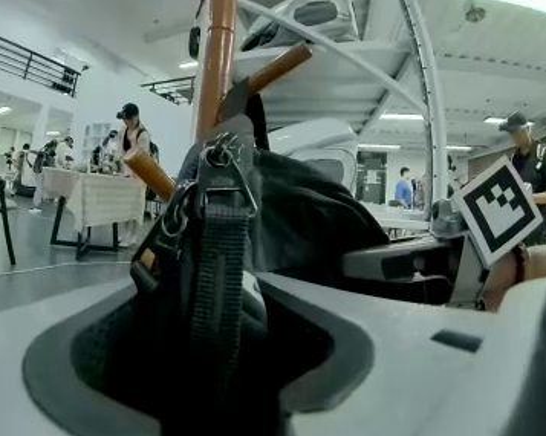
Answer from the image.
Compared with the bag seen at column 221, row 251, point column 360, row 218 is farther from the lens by 13 cm.
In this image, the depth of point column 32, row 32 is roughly 208 cm.
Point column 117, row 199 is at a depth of 163 cm.
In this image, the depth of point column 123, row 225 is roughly 198 cm.
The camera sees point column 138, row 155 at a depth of 14 cm.
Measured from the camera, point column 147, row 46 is 397 cm away.
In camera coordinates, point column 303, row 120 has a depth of 118 cm.
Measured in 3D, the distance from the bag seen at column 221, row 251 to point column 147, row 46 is 632 cm.
